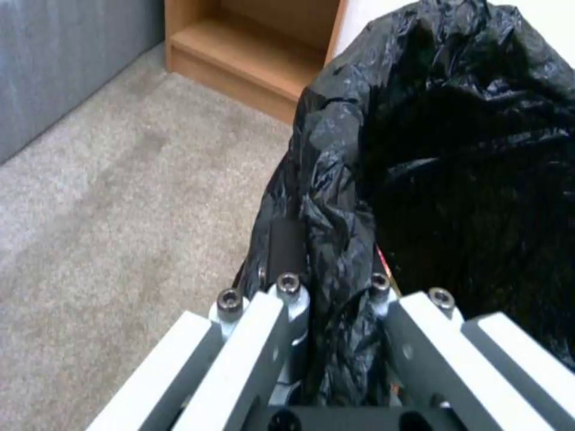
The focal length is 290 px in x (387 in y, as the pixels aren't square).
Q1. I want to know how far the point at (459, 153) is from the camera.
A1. 0.197 m

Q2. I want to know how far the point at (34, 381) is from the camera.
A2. 0.314 m

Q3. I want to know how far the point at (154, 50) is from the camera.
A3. 0.780 m

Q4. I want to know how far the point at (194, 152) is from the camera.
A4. 0.593 m

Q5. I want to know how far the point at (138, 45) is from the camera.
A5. 0.711 m

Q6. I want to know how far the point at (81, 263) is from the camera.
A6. 0.402 m

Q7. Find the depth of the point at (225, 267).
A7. 0.458 m

